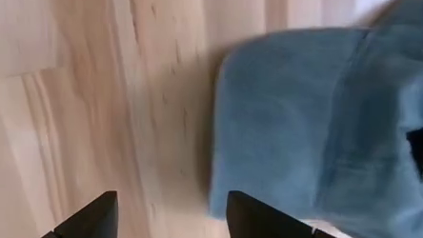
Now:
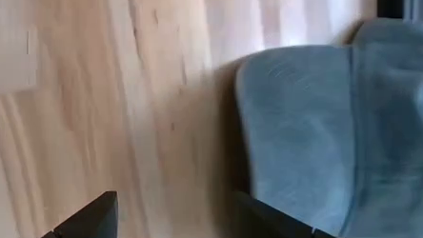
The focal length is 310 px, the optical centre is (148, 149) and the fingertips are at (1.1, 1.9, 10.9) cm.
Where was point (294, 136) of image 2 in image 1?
[265, 118]
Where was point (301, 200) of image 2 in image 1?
[264, 174]
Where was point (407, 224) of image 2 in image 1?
[371, 206]
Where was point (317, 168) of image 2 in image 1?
[283, 147]
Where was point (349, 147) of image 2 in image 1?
[322, 131]
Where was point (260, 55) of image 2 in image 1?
[252, 41]
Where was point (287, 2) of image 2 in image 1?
out of view
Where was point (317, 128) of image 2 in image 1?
[291, 111]
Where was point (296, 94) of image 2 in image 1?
[278, 79]
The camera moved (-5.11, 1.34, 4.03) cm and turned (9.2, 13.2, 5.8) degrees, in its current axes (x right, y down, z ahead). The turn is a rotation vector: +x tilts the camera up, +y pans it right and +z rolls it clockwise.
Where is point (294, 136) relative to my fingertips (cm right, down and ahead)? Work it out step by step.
Same point in image 1: (265, 118)
Lens distortion: small
Corrected for the turn = (265, 118) rotated by (-9.2, -13.2, -5.8) degrees = (187, 161)
Shift in x = 187 − 294 = -107 px
Pixels from centre = 187 − 148 = 39 px
Depth = (focal length × move right − pixels from centre × move ahead) / shift = (310 × (-5.11) − 39 × 4.03) / (-107) = (-1584.1 − 157.17) / (-107) = -1741.27 / (-107) = 16.3 cm
Right of the camera = (x − centre x) × depth / focal length = (294 − 148) × 16.3 / 310 = 7.7 cm
Down from the camera = (y − centre y) × depth / focal length = (136 − 149) × 16.3 / 310 = -0.7 cm
Offset = (right, down, depth) − fingertips = (7.7, -0.7, 16.3) − (1.1, 1.9, 10.9) = (6.6, -2.6, 5.4) cm
Would the fingertips close on that exact spot? no
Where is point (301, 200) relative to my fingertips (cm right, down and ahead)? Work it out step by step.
Same point in image 1: (264, 174)
Lens distortion: small
Corrected for the turn = (264, 174) rotated by (-9.2, -13.2, -5.8) degrees = (194, 214)
Shift in x = 194 − 301 = -107 px
Pixels from centre = 194 − 148 = 46 px
Depth = (focal length × move right − pixels from centre × move ahead) / shift = (310 × (-5.11) − 46 × 4.03) / (-107) = (-1584.1 − 185.38) / (-107) = -1769.48 / (-107) = 16.5 cm
Right of the camera = (x − centre x) × depth / focal length = (301 − 148) × 16.5 / 310 = 8.1 cm
Down from the camera = (y − centre y) × depth / focal length = (200 − 149) × 16.5 / 310 = 2.7 cm
Offset = (right, down, depth) − fingertips = (8.1, 2.7, 16.5) − (1.1, 1.9, 10.9) = (7.0, 0.8, 5.6) cm
Would the fingertips close on that exact spot? no
